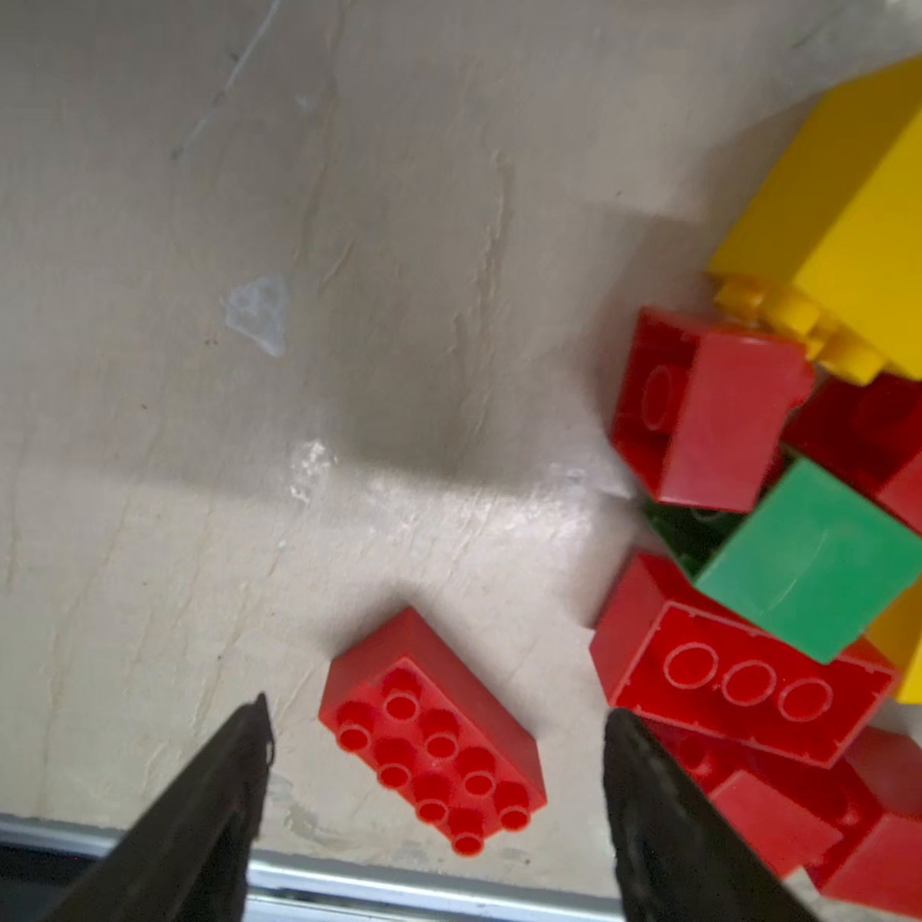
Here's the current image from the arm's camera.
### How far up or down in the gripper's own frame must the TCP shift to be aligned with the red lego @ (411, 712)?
Down by 31 mm.

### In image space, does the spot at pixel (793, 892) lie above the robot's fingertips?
No.

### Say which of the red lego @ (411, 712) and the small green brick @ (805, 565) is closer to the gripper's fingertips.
The red lego.

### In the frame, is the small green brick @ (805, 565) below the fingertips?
No.

